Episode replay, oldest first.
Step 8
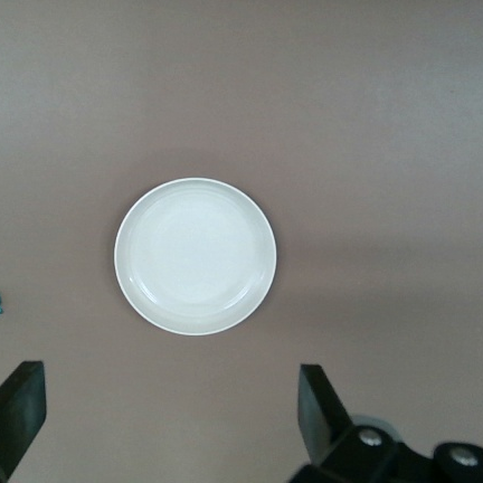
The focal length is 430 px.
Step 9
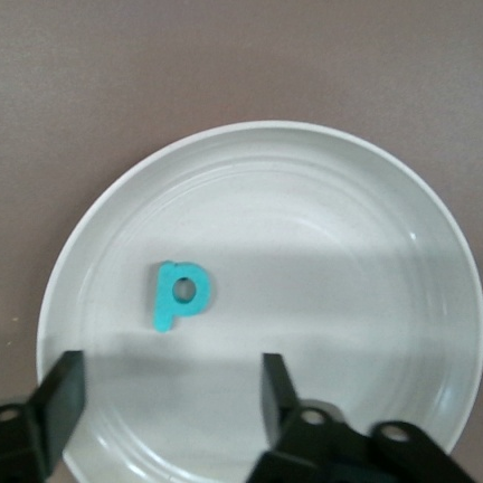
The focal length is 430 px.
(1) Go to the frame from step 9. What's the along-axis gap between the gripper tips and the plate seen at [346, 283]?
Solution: 45mm.
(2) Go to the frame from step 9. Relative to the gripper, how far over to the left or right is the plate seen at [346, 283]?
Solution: Should be 80mm right.
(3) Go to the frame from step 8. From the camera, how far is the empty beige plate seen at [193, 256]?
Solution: Its depth is about 549mm.
